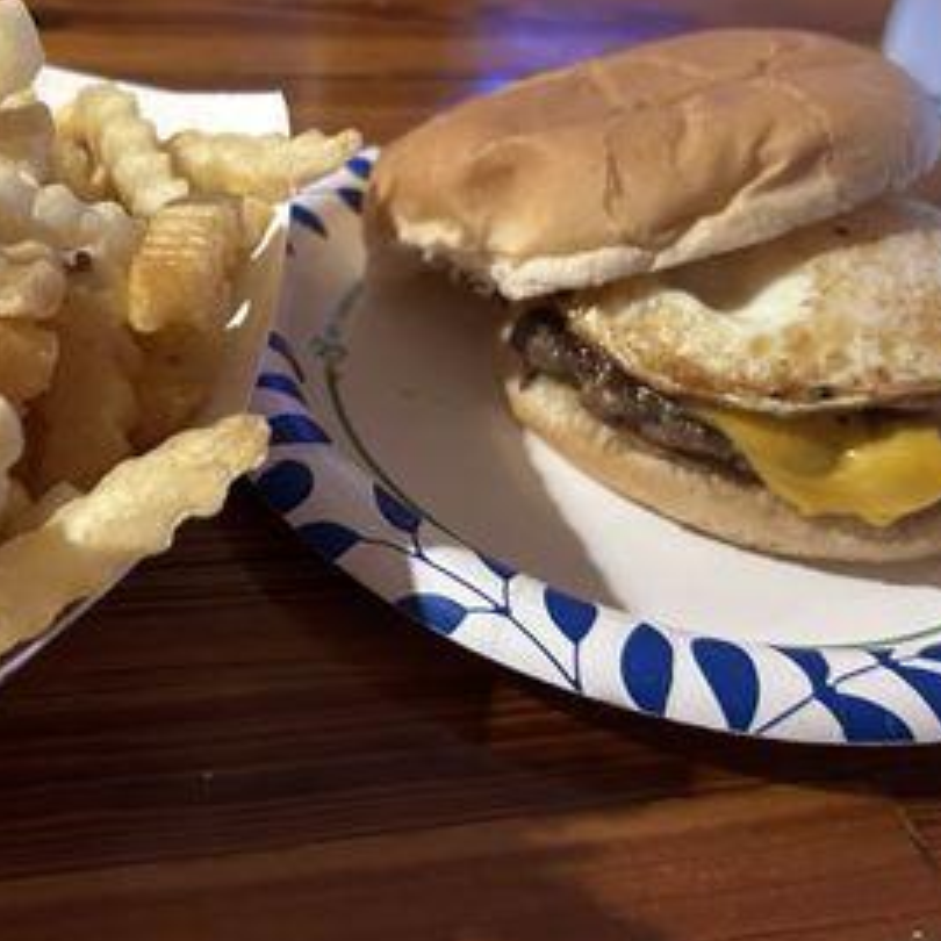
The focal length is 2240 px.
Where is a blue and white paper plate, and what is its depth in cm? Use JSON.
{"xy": [667, 583], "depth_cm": 41.0}
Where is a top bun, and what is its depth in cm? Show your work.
Pixel: (656, 158)
Edge pixels: (378, 214), (935, 109)
Apparent size = sqrt((935 - 378)^2 + (214 - 109)^2) = 567 px
Actual size: about 11.1 cm
Distance from the camera = focal length * actual size / apparent size = 2240 * 11.1 / 567 = 43.9 cm
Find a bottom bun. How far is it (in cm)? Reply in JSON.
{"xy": [744, 496], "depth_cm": 41.9}
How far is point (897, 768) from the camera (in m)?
0.366
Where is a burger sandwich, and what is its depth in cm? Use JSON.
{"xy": [754, 297], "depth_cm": 43.1}
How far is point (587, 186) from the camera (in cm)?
43.3
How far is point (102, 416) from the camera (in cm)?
34.2
